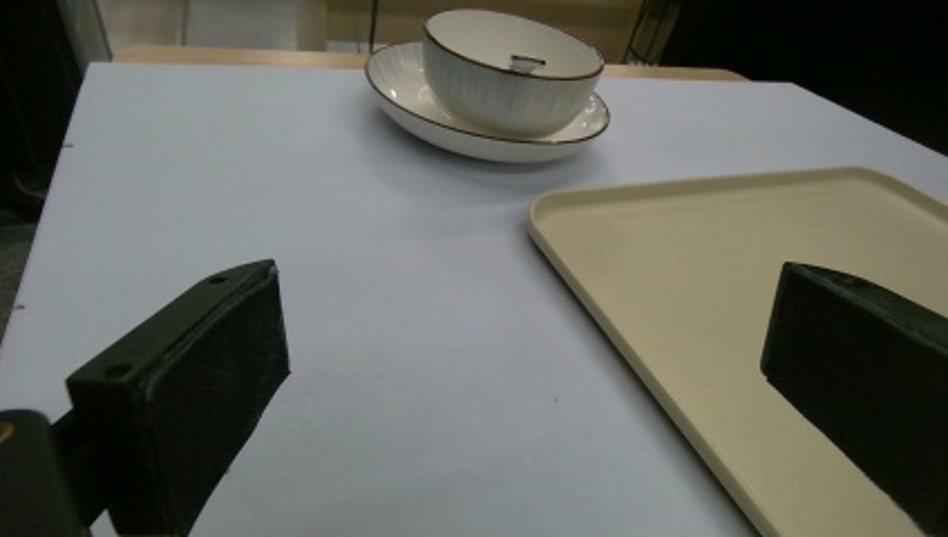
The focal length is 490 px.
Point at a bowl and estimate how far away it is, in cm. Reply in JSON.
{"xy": [510, 72], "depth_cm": 26.5}
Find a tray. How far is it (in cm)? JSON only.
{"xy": [667, 251], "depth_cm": 28.5}
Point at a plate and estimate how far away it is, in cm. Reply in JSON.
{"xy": [412, 95], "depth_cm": 36.4}
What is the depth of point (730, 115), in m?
0.511
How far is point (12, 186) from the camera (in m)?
1.082
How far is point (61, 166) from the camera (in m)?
0.253
